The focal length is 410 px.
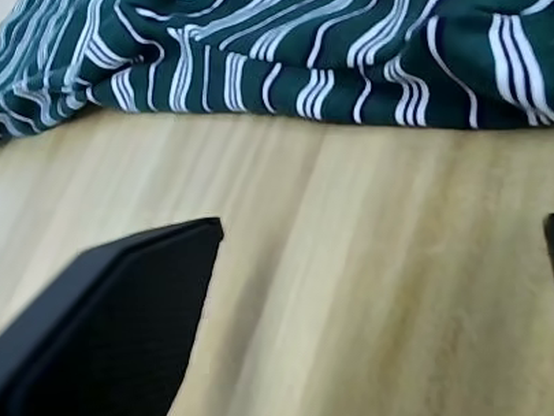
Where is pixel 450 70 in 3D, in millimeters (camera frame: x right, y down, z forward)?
(45, -36, 101)

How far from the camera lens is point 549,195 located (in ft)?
0.31

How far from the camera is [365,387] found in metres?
0.11

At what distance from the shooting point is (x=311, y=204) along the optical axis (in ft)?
0.45

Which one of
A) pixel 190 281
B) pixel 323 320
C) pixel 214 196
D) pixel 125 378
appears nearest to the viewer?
pixel 125 378

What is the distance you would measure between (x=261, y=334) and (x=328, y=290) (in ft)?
0.08

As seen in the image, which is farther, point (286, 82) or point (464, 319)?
point (286, 82)

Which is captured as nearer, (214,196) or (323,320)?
(323,320)

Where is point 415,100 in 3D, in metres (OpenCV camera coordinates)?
(0.041, -0.032, 0.120)

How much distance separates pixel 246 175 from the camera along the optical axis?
0.530 feet

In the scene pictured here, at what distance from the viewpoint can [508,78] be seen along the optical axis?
9.1 cm

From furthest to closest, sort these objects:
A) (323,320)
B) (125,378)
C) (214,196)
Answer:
1. (214,196)
2. (323,320)
3. (125,378)

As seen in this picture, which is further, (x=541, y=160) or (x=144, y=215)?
(x=144, y=215)

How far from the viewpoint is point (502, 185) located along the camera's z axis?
10.3 centimetres

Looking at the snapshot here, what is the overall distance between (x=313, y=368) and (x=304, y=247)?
37 millimetres

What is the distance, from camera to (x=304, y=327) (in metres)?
0.12

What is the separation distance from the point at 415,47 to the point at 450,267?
60 millimetres

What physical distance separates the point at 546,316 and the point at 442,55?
6.9 centimetres

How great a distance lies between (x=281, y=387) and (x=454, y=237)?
0.215ft

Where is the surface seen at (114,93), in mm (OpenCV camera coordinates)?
(-76, -54, 215)

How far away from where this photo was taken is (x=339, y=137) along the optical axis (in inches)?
5.58

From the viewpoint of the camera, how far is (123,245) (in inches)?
2.89

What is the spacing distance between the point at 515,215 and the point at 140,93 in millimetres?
172
